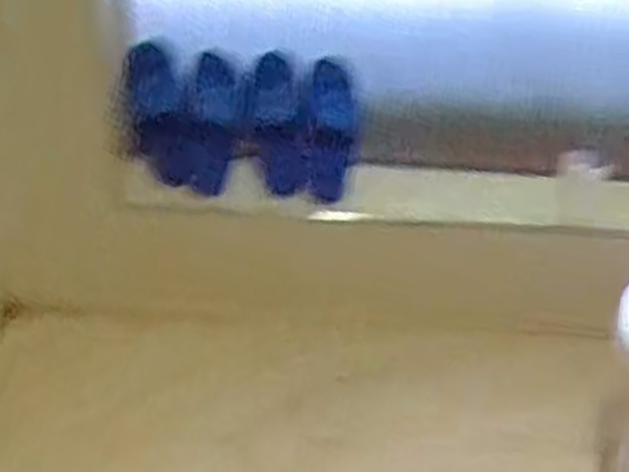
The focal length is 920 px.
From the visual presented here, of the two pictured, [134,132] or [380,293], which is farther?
[380,293]

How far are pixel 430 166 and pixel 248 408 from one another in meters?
0.504

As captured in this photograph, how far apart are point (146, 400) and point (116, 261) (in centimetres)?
23.4

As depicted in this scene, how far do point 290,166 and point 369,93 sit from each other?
17.1cm

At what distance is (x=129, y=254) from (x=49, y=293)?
0.142 m

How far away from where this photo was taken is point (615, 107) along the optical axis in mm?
1615

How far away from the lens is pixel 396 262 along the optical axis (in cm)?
154.4

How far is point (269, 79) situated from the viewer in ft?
4.509

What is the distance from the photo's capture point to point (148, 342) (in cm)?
152.4

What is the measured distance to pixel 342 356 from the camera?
4.961 ft

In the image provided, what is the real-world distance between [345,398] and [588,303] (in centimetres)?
45.3

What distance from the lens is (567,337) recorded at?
159.3 cm

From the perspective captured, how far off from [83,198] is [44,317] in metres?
0.208

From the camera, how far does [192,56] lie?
135.9 centimetres

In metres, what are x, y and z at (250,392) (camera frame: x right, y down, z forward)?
(-0.102, 0.252, 1.481)

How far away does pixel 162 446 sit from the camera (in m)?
1.456

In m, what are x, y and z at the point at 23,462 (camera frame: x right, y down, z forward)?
(-0.454, 0.353, 1.448)

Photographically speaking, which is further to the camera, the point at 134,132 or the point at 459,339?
the point at 459,339

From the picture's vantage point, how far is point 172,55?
136.3 cm

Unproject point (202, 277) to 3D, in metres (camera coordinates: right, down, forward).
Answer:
(-0.186, 0.069, 1.546)
